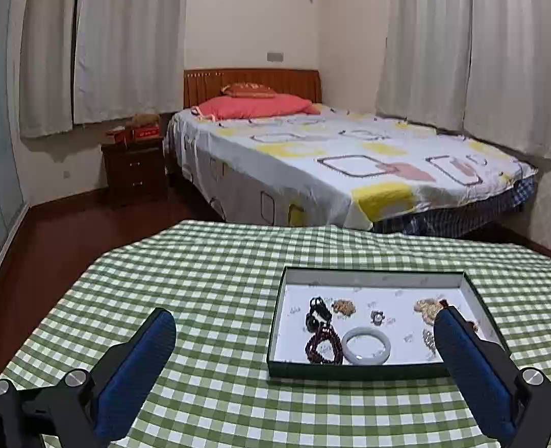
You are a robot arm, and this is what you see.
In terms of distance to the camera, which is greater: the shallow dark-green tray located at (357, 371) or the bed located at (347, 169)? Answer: the bed
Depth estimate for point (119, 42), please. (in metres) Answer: 1.90 m
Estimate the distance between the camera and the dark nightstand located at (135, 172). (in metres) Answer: 2.11 m
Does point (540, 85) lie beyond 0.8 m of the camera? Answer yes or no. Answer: yes
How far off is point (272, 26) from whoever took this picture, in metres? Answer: 2.57 m
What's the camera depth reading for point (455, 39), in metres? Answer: 1.51 m
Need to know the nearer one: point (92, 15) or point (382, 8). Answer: point (92, 15)
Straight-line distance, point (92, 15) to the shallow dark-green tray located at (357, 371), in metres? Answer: 2.62 m
